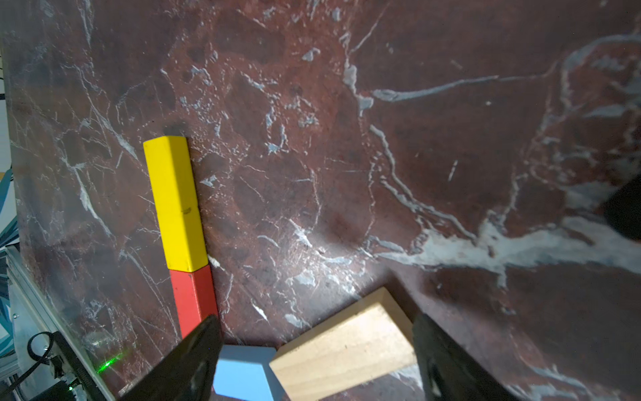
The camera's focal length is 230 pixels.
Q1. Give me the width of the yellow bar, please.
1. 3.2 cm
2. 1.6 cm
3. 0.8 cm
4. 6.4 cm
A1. 1.

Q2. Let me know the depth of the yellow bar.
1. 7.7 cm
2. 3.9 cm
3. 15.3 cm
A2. 3.

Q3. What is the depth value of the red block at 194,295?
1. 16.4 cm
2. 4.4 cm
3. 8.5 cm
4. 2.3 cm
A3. 1.

